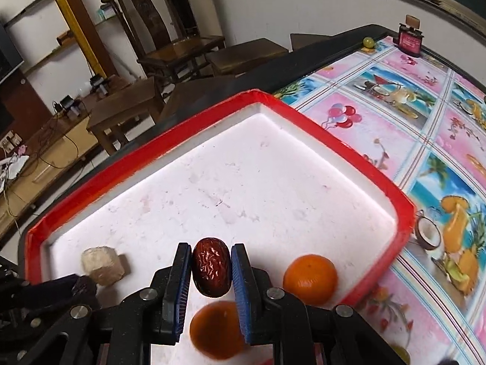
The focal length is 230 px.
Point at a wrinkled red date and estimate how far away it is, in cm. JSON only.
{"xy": [212, 269], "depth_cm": 11.9}
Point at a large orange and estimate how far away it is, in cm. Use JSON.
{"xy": [310, 277], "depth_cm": 11.7}
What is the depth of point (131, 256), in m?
0.181
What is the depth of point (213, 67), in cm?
102.5
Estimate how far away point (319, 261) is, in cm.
12.1
